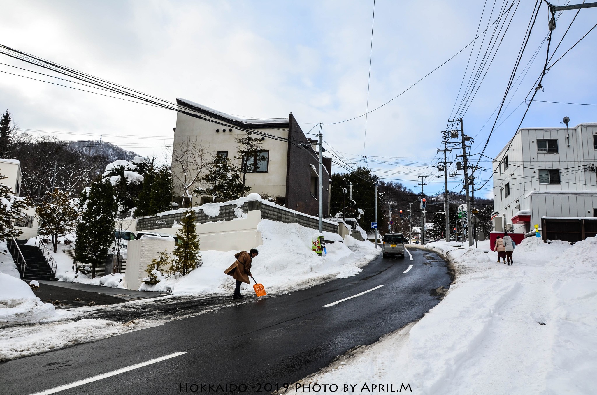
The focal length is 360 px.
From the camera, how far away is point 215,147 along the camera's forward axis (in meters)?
29.9

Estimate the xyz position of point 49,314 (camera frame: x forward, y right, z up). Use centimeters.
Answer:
(809, -562, -265)

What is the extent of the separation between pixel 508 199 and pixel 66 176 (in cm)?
5223

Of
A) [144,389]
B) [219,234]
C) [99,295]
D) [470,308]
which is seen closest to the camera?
[144,389]

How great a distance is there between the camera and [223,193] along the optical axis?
25297 millimetres

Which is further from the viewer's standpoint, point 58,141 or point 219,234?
point 58,141

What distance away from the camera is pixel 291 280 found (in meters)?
14.4

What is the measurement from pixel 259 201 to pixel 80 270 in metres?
12.8

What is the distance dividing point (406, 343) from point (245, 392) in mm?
2743

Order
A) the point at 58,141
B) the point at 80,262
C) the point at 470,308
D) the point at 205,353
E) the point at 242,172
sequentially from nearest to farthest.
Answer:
the point at 205,353, the point at 470,308, the point at 80,262, the point at 242,172, the point at 58,141

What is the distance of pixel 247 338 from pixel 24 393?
313cm

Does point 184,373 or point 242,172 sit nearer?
point 184,373

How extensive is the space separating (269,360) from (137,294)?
9.62 metres

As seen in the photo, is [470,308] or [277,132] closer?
[470,308]

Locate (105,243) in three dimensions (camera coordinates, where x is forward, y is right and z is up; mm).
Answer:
(21234, -11427, -2755)

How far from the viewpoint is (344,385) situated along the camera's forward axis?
400 centimetres

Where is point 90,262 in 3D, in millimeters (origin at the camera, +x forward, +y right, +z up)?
(21469, -12444, -3921)

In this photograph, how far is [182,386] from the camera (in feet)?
13.4

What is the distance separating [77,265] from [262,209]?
535 inches

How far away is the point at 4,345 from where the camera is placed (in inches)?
216

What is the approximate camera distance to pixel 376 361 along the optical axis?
4809 millimetres

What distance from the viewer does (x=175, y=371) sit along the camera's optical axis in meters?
4.53

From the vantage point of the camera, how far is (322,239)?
21.0 m
